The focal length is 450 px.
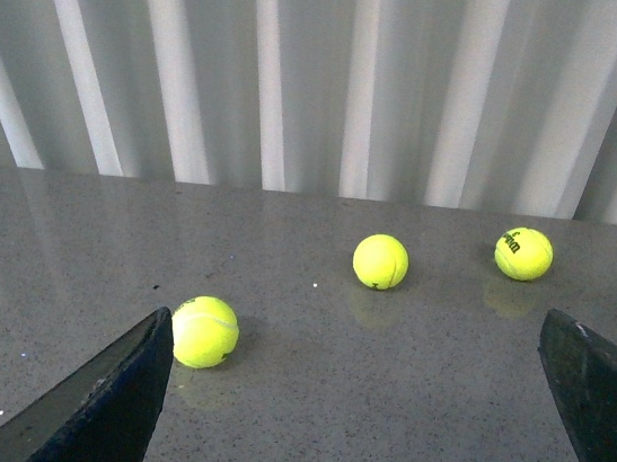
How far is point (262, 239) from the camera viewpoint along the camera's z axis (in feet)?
2.134

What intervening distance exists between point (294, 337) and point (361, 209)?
1.044ft

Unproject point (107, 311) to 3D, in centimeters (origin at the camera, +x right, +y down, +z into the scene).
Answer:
(-22.6, 9.1, 50.6)

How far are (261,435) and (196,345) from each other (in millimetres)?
100

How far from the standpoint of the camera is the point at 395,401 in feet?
1.359

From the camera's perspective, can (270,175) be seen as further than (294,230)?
Yes

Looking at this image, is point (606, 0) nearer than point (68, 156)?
Yes

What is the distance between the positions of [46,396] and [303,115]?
26.57 inches

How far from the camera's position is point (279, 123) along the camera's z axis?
28.44 inches

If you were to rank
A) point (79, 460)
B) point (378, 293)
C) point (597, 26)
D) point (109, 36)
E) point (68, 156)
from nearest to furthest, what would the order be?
point (79, 460), point (378, 293), point (597, 26), point (109, 36), point (68, 156)

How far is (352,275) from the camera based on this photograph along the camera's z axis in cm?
58.1

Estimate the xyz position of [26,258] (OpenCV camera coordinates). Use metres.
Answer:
(-0.371, 0.036, 0.591)

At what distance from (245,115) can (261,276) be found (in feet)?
0.967

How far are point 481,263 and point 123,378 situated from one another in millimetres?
604

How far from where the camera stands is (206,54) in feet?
2.231

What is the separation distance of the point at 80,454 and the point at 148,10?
718 mm

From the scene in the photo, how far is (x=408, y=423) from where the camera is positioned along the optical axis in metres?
0.395

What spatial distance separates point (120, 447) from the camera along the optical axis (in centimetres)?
7.8

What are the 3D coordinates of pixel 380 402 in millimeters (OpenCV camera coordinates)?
(67, 158, 412)

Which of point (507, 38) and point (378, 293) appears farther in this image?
point (507, 38)

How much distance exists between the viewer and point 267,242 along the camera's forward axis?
0.642m

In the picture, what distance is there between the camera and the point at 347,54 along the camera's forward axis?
657 mm

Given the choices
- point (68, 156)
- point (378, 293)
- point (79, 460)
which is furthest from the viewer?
point (68, 156)
